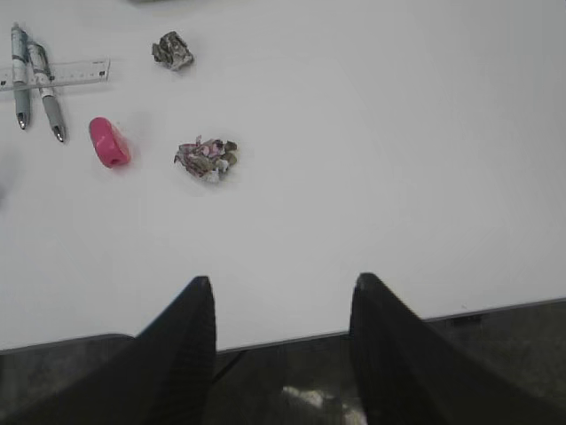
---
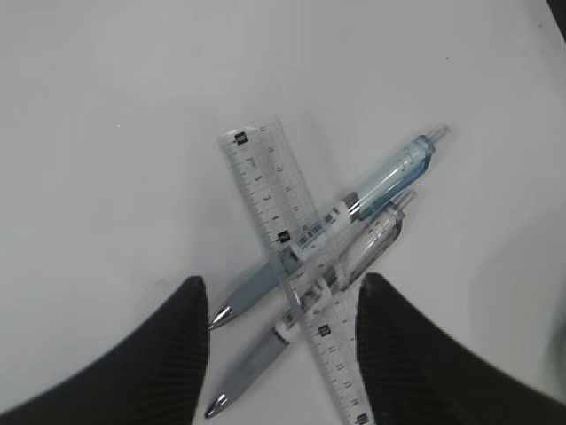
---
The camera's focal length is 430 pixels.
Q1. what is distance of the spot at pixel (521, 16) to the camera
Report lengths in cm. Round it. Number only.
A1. 21

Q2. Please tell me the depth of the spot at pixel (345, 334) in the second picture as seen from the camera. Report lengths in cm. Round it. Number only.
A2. 22

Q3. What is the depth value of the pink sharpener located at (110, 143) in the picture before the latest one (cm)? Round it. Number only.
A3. 36

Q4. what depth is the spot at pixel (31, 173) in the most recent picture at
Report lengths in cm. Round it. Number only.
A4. 21

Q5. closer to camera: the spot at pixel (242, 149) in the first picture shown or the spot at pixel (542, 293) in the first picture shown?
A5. spot at pixel (542, 293) in the first picture shown

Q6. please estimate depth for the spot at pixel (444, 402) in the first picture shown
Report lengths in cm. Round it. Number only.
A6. 6

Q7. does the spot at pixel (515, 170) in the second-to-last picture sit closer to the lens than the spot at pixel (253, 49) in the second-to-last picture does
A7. Yes

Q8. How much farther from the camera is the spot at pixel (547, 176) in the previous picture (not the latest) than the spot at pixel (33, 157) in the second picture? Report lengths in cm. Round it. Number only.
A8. 14

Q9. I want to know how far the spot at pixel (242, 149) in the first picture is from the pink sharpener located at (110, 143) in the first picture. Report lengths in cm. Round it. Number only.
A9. 11

